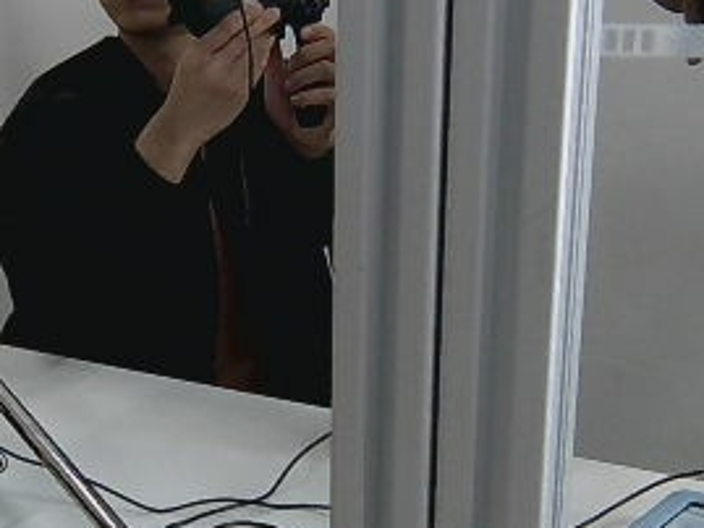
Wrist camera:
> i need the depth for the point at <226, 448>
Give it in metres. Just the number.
1.091
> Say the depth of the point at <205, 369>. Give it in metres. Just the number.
1.390
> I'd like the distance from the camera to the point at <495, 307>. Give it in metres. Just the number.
0.323
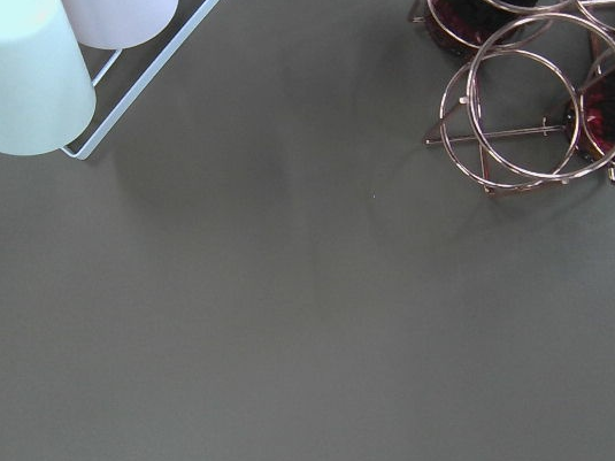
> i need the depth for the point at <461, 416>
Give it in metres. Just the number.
0.388
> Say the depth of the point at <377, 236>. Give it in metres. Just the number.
0.390
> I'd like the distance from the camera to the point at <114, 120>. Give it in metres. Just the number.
0.392
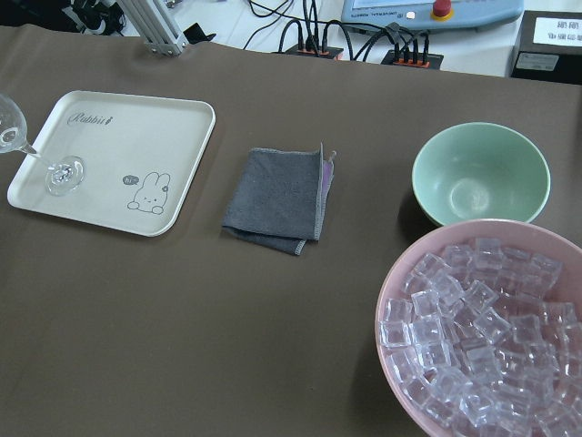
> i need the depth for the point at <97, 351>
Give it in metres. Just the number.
0.522
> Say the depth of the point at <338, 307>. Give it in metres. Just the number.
0.475
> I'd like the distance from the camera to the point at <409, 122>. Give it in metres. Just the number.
0.551
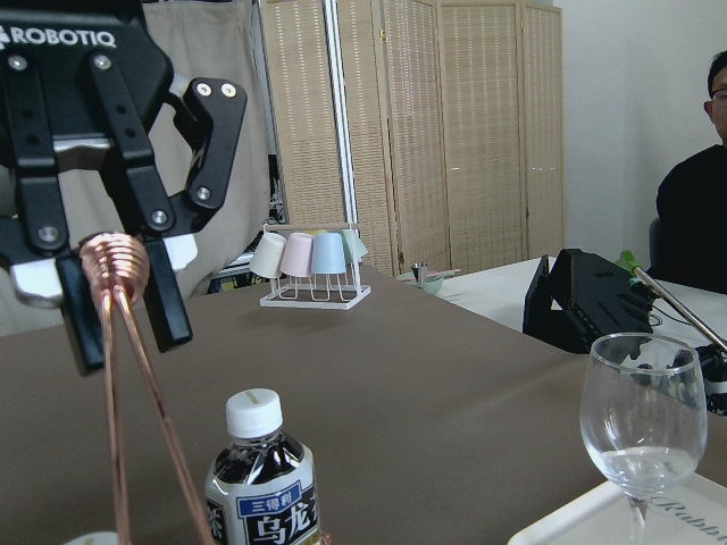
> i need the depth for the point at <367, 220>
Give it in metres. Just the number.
1.952
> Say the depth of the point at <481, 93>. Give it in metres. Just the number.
2.231
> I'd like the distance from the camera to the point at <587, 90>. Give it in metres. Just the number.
2.946
